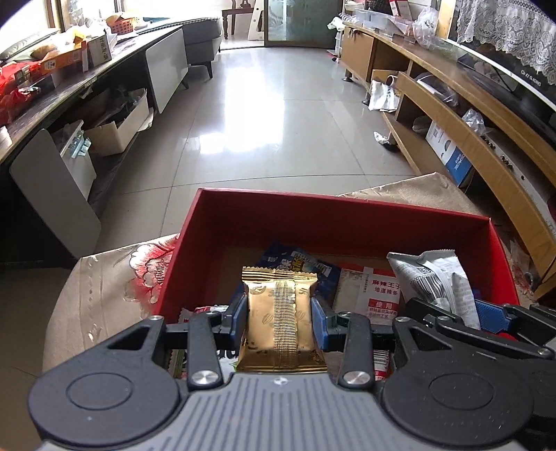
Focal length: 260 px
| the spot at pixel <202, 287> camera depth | 20.2 cm |
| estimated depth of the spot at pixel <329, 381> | 6.1 cm |
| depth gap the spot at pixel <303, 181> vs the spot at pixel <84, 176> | 24.7 cm |
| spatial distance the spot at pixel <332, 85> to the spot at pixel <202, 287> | 140.7 cm |
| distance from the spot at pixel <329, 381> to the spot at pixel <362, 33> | 132.3 cm |
